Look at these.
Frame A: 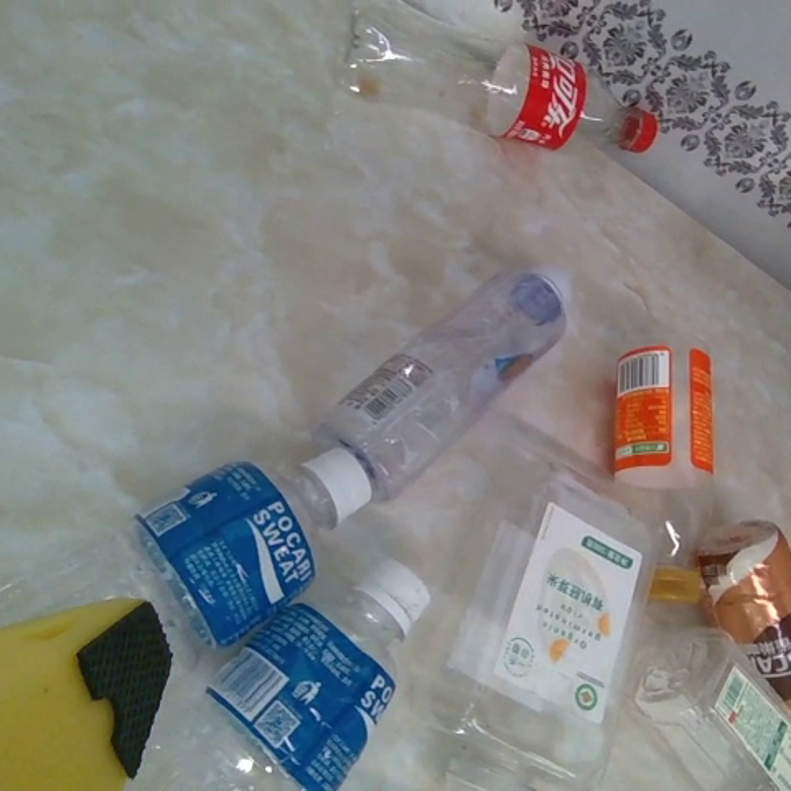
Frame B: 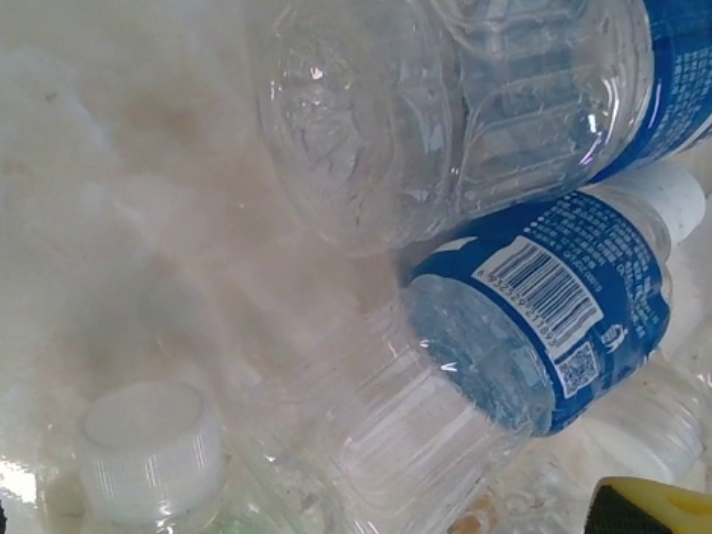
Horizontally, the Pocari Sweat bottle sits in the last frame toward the right.
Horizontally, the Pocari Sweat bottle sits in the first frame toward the left.
